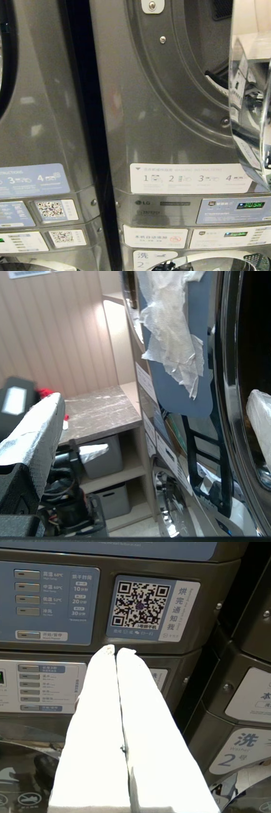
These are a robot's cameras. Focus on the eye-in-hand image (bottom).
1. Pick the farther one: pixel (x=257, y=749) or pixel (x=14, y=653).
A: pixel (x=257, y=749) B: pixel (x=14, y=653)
A: pixel (x=257, y=749)
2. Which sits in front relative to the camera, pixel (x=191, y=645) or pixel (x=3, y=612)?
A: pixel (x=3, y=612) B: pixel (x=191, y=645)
A: pixel (x=3, y=612)
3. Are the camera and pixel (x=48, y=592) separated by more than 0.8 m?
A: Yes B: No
B: No
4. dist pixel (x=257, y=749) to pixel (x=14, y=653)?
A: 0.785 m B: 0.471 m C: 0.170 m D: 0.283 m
B: 0.471 m
